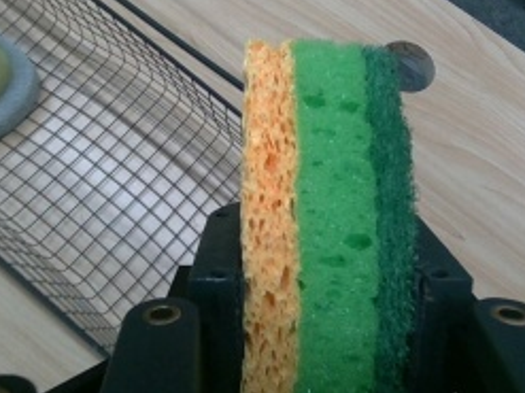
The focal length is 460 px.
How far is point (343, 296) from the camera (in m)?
0.073
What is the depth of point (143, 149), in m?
0.334
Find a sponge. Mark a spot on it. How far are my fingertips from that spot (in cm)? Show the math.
Where the fingertips would meet: at (307, 245), depth ~ 11.2 cm
Sponge: at (326, 185), depth ~ 7.5 cm
Ahead = object depth - fingertip depth = 7.5 - 11.2 = -3.7 cm
Right of the fingertips ~ 0.0 cm
Down from the fingertips ~ -1.2 cm
Distance = sqrt(ahead**2 + right**2 + down**2) = sqrt((-3.7)**2 + 0.0**2 + (-1.2)**2) = 3.9 cm
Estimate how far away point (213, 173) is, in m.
0.335
